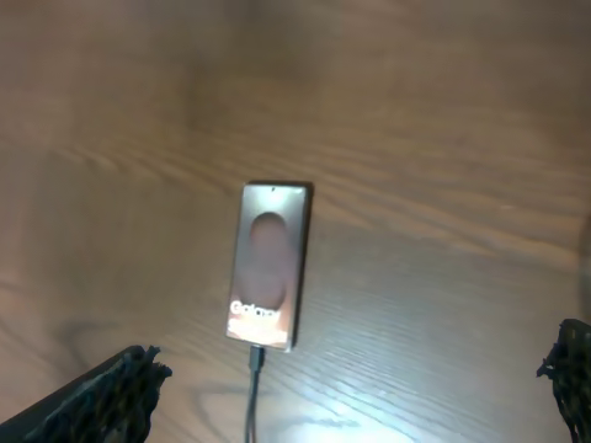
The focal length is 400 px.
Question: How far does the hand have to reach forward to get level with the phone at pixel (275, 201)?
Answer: 307 millimetres forward.

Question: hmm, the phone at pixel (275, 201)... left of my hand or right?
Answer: The phone at pixel (275, 201)? left.

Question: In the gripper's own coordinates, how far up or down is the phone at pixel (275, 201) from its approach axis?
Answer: Move 81 millimetres down.

